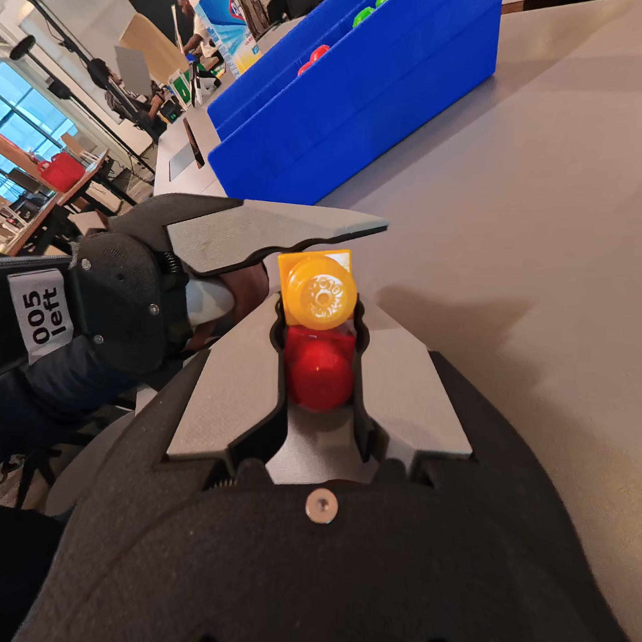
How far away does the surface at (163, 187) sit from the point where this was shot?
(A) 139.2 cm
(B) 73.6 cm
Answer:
(B) 73.6 cm
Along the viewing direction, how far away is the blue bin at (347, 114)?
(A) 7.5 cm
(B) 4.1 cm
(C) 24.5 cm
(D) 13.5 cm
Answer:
(C) 24.5 cm
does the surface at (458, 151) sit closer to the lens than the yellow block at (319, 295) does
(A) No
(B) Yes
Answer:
(A) No
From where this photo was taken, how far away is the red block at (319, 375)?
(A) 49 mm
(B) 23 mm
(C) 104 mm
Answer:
(C) 104 mm
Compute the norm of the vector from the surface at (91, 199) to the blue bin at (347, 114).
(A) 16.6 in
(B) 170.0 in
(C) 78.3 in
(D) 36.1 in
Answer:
(B) 170.0 in
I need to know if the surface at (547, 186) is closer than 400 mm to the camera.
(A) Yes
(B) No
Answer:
(A) Yes
